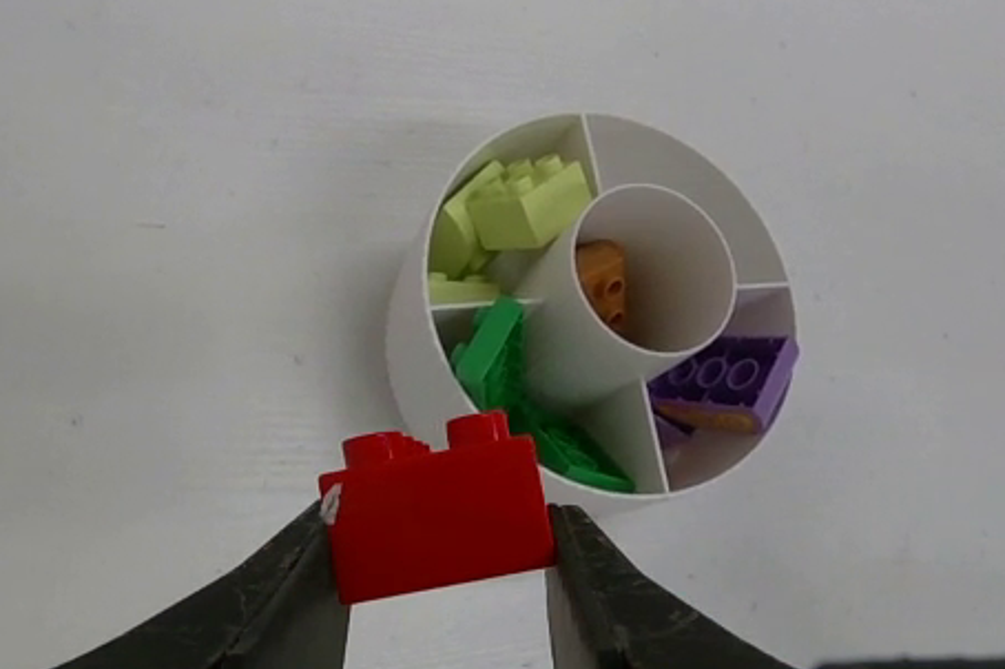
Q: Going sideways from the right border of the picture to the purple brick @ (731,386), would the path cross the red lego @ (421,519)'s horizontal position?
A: no
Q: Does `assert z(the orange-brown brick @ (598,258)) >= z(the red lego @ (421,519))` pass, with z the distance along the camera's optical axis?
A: yes
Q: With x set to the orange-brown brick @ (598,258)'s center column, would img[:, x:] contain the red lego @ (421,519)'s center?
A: no
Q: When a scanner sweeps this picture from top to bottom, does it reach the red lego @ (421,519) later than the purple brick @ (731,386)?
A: yes
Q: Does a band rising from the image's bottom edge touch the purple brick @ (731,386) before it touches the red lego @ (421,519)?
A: no
